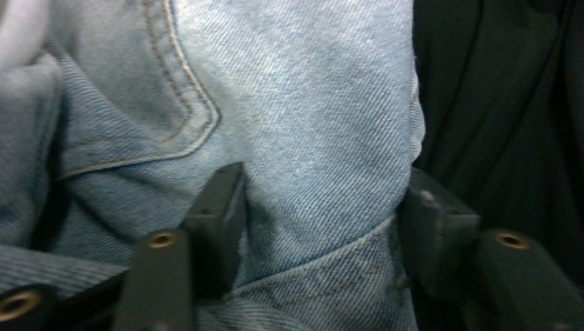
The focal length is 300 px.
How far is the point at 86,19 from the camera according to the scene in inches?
5.00

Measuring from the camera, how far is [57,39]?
4.77 inches

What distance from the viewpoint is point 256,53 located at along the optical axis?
3.71 inches

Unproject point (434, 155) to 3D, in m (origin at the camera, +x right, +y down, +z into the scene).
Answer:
(0.074, -0.006, 0.154)

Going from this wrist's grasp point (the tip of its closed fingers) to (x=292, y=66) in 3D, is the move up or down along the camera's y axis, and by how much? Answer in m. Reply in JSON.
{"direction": "up", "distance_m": 0.037}

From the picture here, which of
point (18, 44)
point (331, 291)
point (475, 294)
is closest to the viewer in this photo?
point (475, 294)

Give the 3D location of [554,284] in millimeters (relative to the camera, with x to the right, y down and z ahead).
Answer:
(46, 21, 52)

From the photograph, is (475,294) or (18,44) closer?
(475,294)

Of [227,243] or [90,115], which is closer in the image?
[227,243]

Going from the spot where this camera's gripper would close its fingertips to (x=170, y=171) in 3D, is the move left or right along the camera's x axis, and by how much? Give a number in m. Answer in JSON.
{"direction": "left", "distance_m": 0.051}

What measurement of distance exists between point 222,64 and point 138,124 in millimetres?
39

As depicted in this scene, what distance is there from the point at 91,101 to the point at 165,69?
0.099 feet

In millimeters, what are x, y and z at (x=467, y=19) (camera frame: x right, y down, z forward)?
(100, -83, 169)

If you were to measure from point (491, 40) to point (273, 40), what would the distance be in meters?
0.140

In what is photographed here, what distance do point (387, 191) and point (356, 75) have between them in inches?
1.32

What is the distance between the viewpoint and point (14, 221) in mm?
95

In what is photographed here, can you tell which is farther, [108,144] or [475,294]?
[108,144]

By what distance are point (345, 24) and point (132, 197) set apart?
88 millimetres

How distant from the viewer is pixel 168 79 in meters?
0.107

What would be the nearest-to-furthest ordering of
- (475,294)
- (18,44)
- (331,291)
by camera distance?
(475,294)
(331,291)
(18,44)

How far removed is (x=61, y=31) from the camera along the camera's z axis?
0.409 ft

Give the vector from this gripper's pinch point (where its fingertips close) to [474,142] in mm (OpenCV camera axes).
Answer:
(86, -19, 42)

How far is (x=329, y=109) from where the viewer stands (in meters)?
0.086

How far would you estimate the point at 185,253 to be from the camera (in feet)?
0.205

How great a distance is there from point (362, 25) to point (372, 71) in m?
0.014

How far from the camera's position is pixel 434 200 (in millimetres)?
73

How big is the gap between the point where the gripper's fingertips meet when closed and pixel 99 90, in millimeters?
92
